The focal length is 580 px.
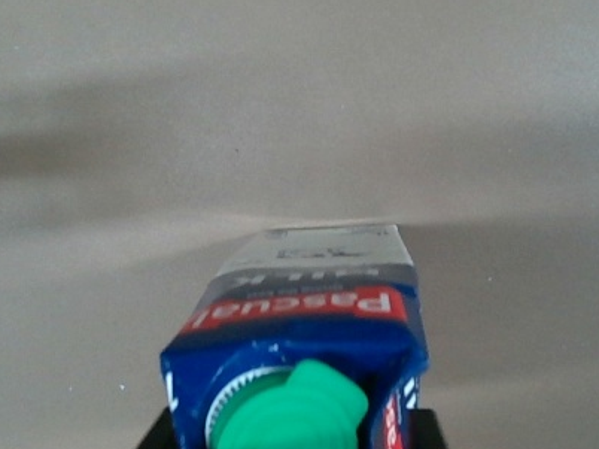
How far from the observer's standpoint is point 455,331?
313 millimetres

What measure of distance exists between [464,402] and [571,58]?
7.59 inches

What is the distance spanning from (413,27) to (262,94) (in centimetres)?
8.4

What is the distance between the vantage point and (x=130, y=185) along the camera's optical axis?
1.027 ft

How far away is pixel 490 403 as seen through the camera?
0.317 meters

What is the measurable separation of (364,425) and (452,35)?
0.227 m

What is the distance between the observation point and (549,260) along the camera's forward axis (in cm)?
30.3

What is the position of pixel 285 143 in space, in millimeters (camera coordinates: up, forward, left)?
(42, 304, 7)

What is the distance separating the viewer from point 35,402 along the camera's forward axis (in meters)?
0.335

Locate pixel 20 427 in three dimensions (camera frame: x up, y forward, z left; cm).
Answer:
(-11.7, 33.8, 16.1)

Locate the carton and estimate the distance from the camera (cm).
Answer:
[298,309], 14.3 cm

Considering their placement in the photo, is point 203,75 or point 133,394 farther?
point 133,394

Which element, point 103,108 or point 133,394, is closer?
point 103,108

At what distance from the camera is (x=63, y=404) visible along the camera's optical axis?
0.335 m

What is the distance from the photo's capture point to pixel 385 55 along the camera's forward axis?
0.294 metres

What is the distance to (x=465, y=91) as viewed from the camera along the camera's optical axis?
294 millimetres

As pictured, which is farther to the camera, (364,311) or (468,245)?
(468,245)

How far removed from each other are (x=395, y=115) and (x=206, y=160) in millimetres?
102
